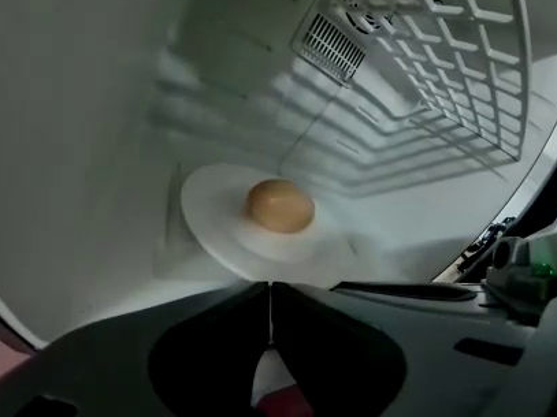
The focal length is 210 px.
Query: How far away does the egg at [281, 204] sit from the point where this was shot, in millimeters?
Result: That's 152 mm.
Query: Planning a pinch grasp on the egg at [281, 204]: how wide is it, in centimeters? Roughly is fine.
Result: It's about 5 cm across.
